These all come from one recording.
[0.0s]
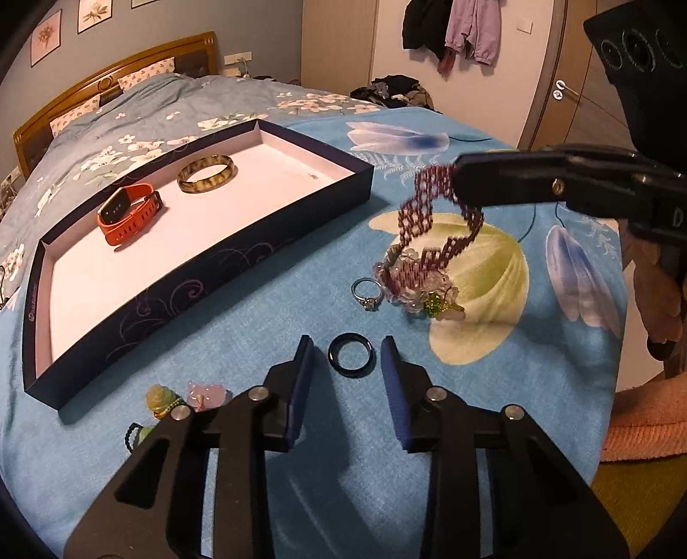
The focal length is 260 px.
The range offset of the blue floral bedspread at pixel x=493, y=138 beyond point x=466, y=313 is 23 centimeters.
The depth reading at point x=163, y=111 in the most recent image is 78 centimeters.
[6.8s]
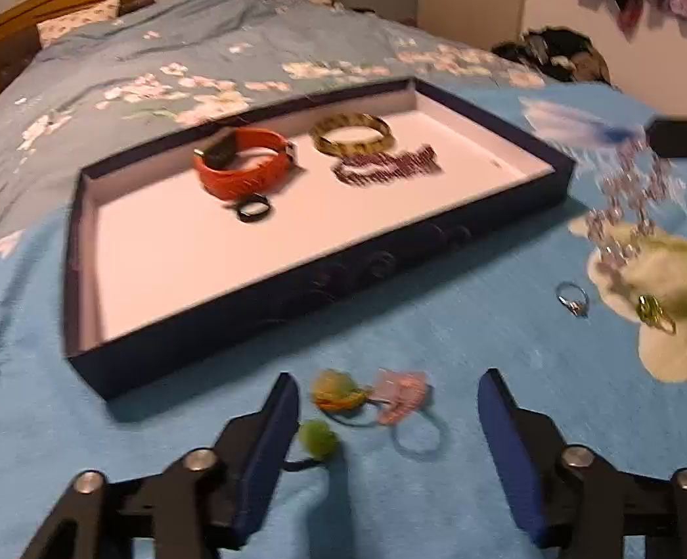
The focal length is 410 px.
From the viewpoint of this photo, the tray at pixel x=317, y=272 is 17 centimeters away.
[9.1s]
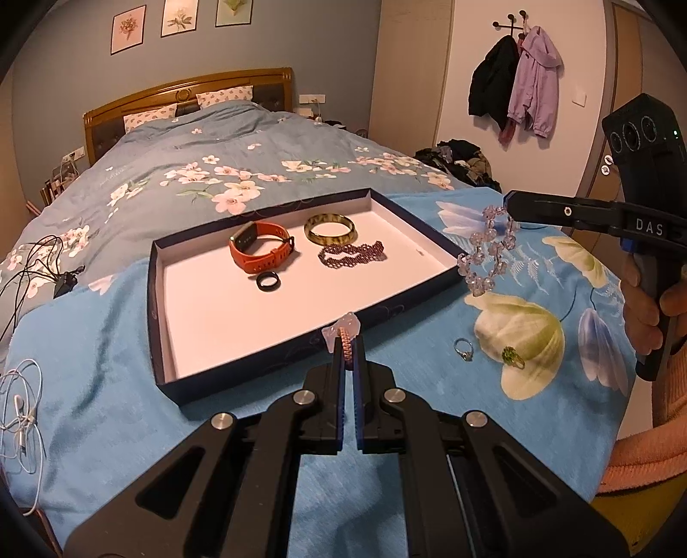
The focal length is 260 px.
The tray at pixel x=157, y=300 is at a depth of 20 centimeters.
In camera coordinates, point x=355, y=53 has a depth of 182 centimeters.
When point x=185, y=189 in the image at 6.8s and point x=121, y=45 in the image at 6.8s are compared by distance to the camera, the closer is point x=185, y=189 in the image at 6.8s.
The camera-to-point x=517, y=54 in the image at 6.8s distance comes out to 144 centimeters.
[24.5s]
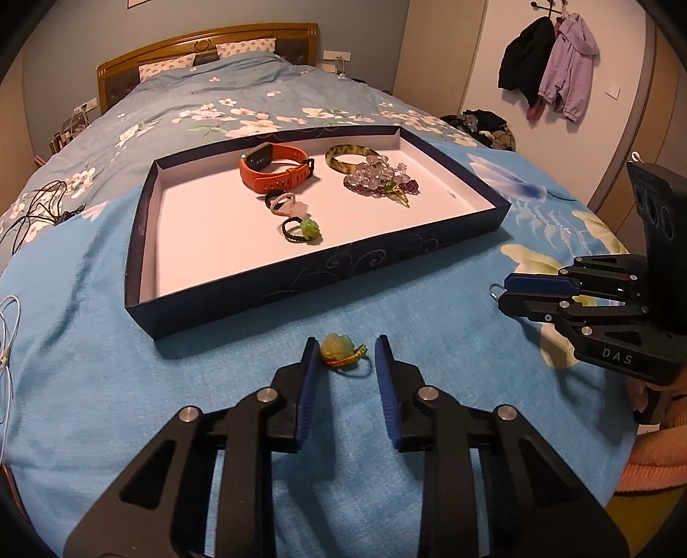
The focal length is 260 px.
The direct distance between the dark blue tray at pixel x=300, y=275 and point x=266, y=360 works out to 5 centimeters.
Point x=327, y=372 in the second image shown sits 15 centimeters from the camera.
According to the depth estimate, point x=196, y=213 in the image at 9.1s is 44 centimeters from the camera.
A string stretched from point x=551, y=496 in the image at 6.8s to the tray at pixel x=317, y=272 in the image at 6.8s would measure 13 centimeters.
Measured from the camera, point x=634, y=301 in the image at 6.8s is 18 centimeters away.
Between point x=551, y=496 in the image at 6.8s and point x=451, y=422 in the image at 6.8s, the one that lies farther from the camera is point x=451, y=422 in the image at 6.8s.
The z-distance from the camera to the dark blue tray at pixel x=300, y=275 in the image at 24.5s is 14 centimeters.
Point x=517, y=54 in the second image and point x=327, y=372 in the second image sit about 180 centimeters from each other.
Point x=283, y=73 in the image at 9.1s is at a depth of 167 centimeters.
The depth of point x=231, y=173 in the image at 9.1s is 65 centimeters.
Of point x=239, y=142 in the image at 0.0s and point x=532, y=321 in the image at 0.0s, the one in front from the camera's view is point x=532, y=321 in the image at 0.0s.
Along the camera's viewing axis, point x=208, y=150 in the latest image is 22 centimeters out.
